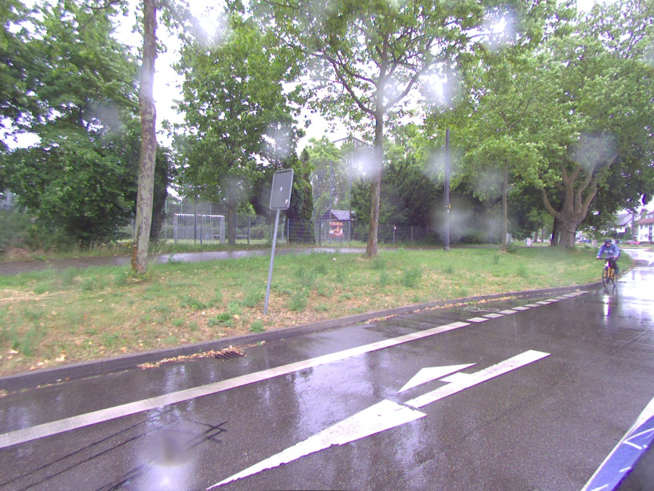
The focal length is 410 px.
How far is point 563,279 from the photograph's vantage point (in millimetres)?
14151

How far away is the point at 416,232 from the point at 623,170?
1668 centimetres

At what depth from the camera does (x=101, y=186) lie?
13.7 meters

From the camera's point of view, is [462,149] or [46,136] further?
[462,149]

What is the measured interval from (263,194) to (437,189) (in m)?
17.8

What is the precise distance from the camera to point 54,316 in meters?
5.69

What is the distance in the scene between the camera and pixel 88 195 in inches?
535

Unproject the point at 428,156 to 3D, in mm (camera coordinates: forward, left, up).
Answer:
(28178, -7007, 5863)

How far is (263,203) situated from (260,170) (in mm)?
1695

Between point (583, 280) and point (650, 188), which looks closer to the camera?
point (583, 280)

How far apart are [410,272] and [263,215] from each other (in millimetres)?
14048

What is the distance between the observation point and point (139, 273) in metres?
8.07

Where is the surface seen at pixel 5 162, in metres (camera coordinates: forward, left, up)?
(12.75, 10.45, 2.58)

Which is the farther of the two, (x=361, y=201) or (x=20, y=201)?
(x=361, y=201)

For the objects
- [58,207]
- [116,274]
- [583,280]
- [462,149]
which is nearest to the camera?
[116,274]

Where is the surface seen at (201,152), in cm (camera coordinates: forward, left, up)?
(2043, 642, 454)

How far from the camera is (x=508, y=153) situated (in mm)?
23097

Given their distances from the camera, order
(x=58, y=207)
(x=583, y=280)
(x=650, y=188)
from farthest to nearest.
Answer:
(x=650, y=188), (x=583, y=280), (x=58, y=207)

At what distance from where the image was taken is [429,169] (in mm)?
34485

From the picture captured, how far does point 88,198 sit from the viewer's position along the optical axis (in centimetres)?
1350

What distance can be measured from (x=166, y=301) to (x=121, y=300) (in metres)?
0.72

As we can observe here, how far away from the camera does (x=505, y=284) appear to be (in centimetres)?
1243

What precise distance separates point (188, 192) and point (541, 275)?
15.7 metres
